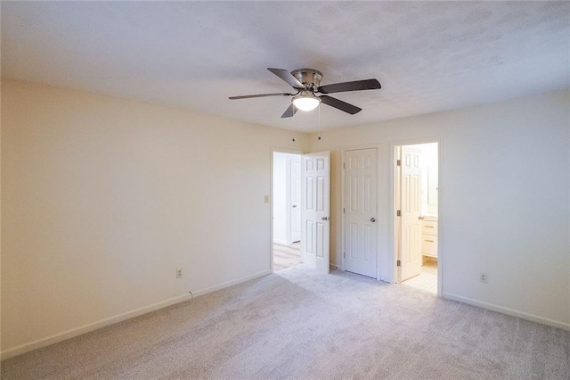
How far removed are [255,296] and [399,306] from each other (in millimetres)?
1800

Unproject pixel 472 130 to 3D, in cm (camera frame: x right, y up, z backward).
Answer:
(226, 72, -330)

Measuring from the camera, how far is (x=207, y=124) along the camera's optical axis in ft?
12.2

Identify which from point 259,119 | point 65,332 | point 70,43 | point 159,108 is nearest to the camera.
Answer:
point 70,43

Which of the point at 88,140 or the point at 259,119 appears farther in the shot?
the point at 259,119

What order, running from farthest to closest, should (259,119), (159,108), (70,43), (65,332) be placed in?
(259,119) → (159,108) → (65,332) → (70,43)

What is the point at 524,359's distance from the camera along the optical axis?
2.30 meters

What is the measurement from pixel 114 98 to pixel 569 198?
4.78 m

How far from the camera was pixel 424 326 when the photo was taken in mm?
2822

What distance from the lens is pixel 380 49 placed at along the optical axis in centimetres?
190

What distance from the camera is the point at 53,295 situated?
8.54ft

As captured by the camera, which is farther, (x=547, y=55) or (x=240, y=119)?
(x=240, y=119)

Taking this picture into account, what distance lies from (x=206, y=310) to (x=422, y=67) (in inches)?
130

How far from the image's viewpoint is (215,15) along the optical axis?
60.2 inches

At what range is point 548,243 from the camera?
2852 mm

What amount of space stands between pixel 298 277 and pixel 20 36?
3.98 meters

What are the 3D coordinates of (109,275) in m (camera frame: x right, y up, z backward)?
(-1.88, -0.91, -2.94)

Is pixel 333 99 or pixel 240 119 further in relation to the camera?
pixel 240 119

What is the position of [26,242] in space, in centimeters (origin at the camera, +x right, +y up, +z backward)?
(-232, -47, -246)

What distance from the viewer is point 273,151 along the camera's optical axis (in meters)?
4.55

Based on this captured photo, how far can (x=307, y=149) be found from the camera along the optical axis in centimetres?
518

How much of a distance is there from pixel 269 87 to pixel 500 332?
3.31 meters

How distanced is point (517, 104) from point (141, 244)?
14.7 feet
